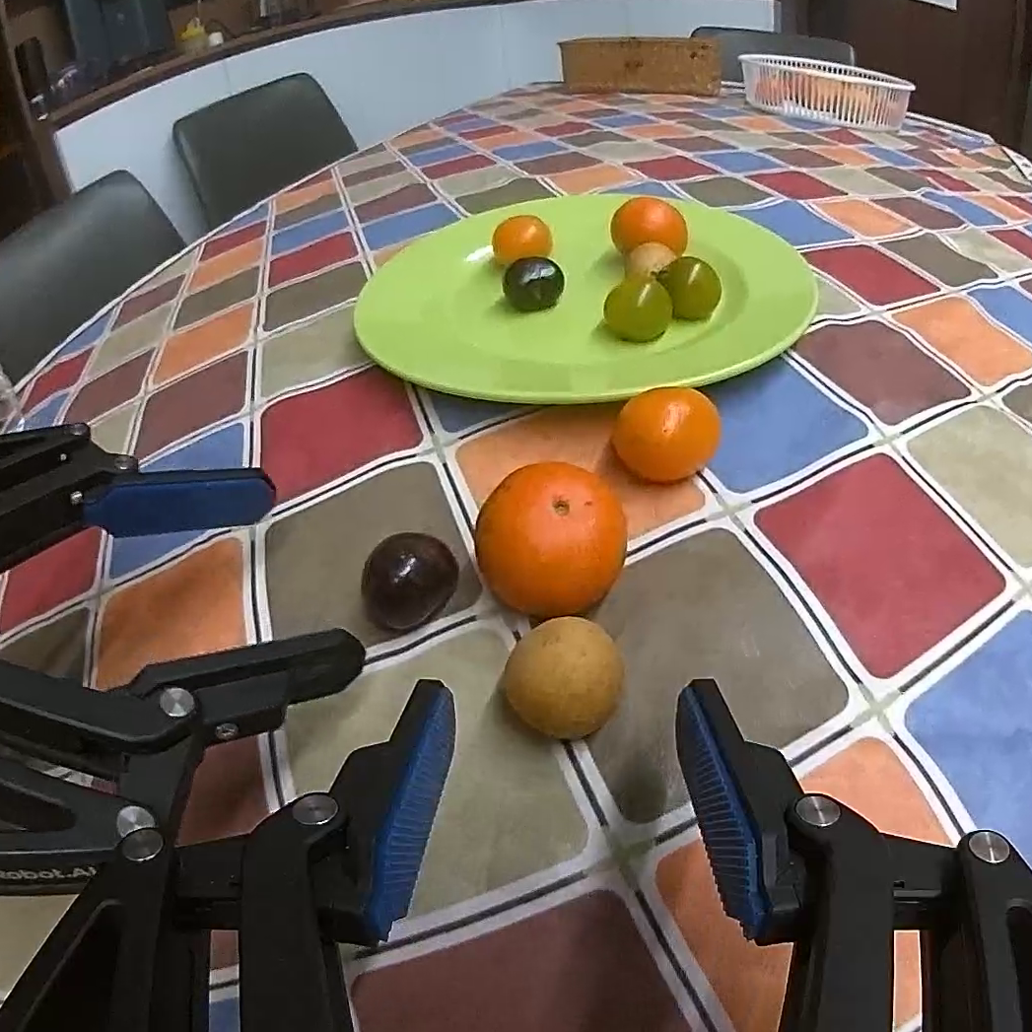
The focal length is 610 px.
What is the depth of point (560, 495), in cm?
15.3
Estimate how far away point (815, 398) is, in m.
0.221
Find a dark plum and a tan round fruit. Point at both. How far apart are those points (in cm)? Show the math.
Dark plum: at (411, 581), depth ≈ 15.7 cm
Tan round fruit: at (564, 677), depth ≈ 13.0 cm
Difference across the image ≈ 4.4 cm
Depth difference = 15.7 − 13.0 = 2.7 cm
Straight-line distance = √(difference across the image² + depth difference²) = √(4.4² + 2.7²) = 5.2 cm
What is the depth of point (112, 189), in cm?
62.1
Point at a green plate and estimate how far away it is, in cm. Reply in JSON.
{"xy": [456, 343], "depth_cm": 25.3}
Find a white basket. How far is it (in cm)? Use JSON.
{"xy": [828, 87], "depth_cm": 57.6}
